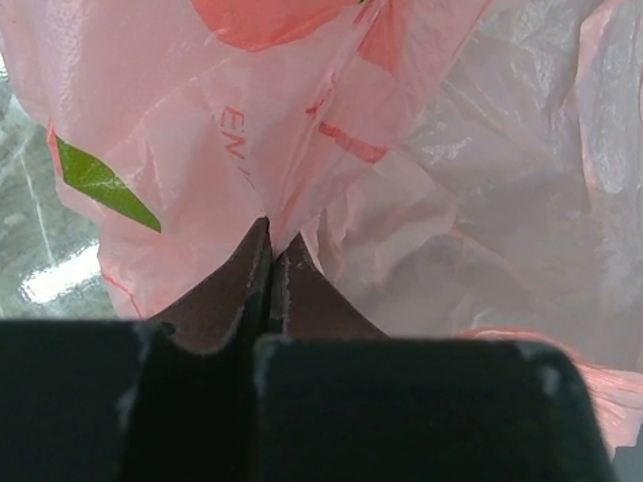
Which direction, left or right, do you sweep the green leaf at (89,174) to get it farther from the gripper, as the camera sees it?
Left
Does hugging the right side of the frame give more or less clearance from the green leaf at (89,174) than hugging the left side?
More
